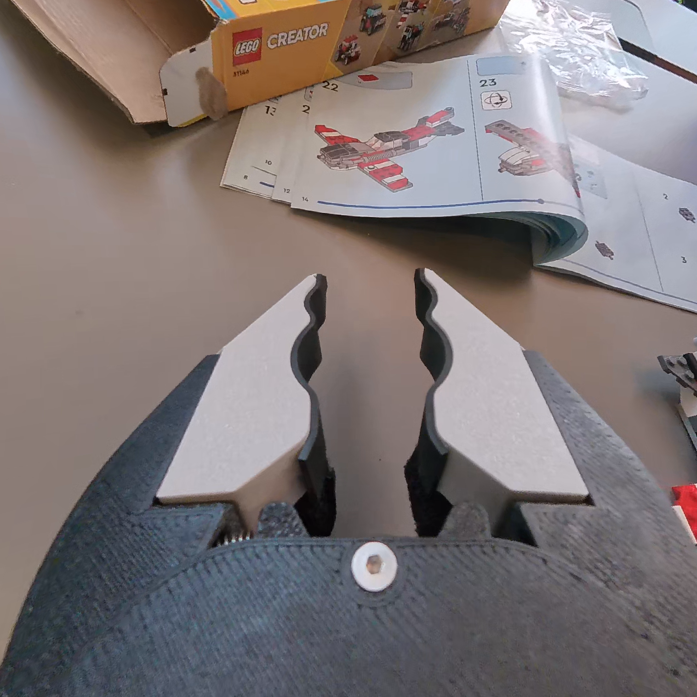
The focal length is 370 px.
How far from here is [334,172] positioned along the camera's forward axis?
191 millimetres

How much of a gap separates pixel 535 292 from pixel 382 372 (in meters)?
0.107

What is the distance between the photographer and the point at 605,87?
287mm

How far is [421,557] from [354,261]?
146 millimetres

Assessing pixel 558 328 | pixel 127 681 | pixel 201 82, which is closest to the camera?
pixel 127 681

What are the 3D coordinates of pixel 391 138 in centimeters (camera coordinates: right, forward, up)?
(2.6, 20.0, 12.0)

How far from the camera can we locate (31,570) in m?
0.122

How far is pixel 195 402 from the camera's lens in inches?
3.32

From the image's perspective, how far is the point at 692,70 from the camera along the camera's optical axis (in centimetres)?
35.7

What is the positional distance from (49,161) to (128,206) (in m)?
0.036

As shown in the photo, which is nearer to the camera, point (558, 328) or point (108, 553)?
point (108, 553)

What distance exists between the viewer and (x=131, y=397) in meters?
0.141

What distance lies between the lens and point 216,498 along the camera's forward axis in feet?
0.220

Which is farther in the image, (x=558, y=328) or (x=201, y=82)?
(x=558, y=328)

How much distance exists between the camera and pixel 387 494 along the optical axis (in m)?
0.152

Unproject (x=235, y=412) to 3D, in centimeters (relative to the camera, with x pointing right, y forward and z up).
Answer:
(-2.3, 8.1, -1.3)

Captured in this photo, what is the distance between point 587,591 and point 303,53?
0.235m

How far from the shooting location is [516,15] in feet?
0.949

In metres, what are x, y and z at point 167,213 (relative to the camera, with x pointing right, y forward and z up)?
(-0.079, 0.165, 0.061)

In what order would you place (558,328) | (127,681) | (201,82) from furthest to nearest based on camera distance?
(558,328), (201,82), (127,681)

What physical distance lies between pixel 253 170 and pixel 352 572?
0.593 feet
